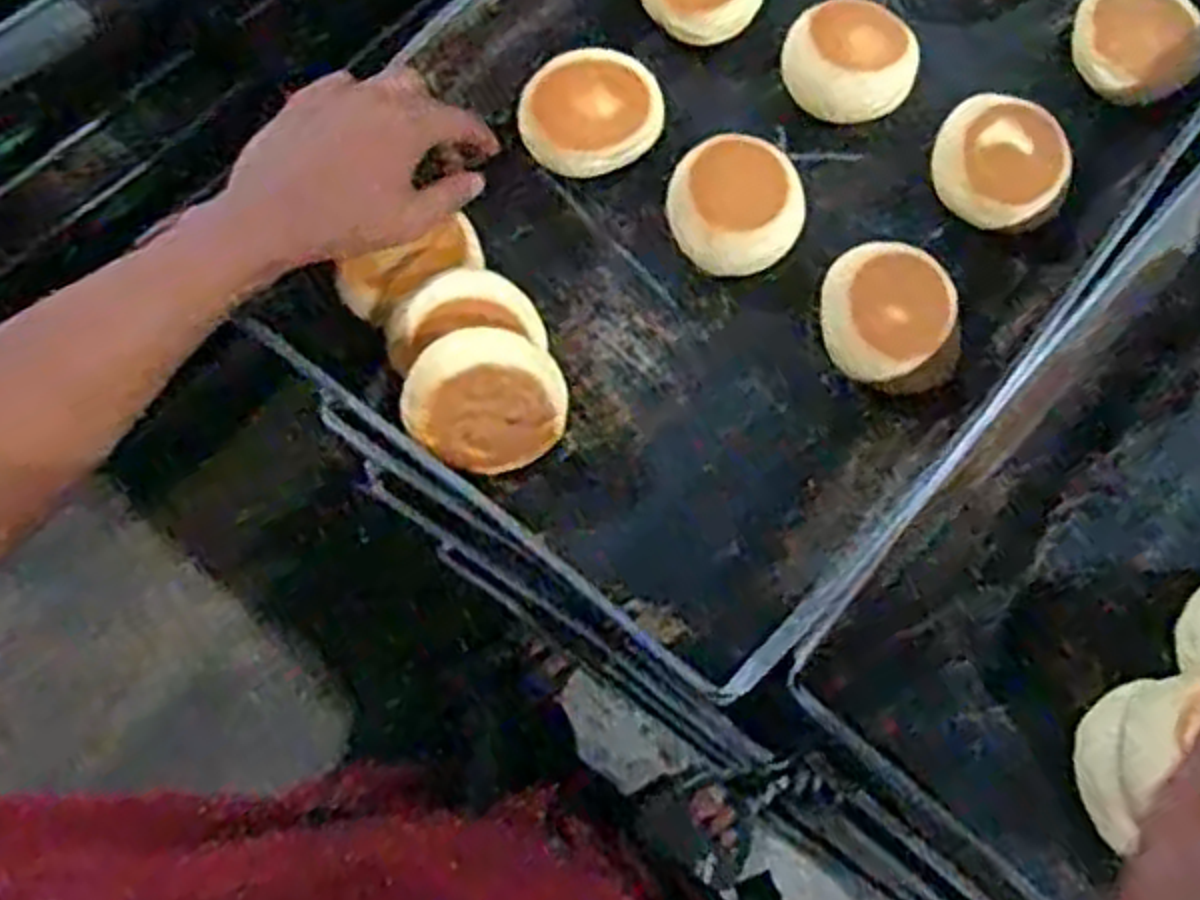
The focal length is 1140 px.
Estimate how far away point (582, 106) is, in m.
0.66
